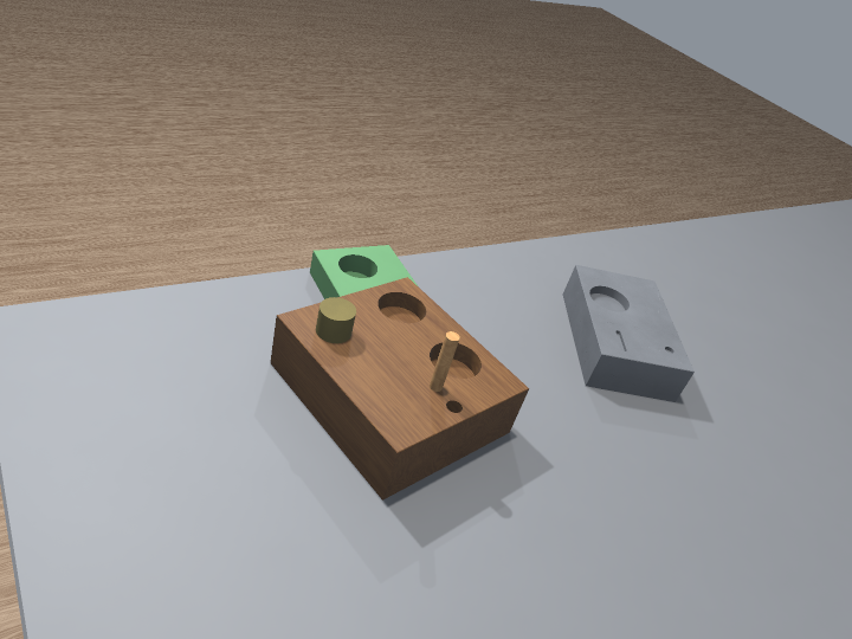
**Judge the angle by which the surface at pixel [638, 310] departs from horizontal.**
~0°

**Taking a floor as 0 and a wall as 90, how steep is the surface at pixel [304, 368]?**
~90°

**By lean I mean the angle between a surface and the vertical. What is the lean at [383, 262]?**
~89°

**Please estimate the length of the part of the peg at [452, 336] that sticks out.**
~5cm

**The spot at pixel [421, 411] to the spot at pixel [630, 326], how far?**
~28cm

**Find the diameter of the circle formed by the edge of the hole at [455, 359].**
~4cm

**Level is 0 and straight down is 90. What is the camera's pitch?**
~37°

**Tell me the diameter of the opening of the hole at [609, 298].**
~4cm

